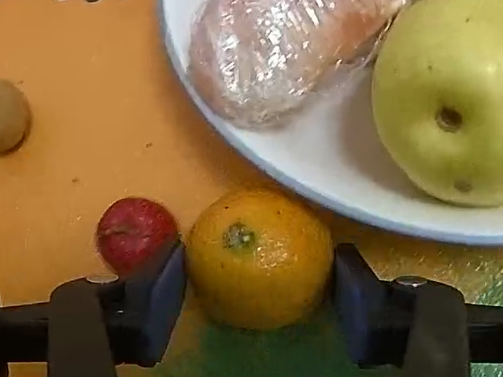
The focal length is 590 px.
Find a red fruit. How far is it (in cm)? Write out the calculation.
Pixel: (135, 231)
Edge pixels: (98, 253), (167, 209)
Apparent size = sqrt((167 - 98)^2 + (253 - 209)^2) = 82 px
True size ≈ 2.5 cm
Distance = focal length * true size / apparent size = 590 * 2.5 / 82 = 18.0 cm
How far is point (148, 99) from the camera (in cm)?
21.8
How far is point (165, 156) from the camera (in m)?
0.20
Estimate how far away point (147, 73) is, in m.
0.22
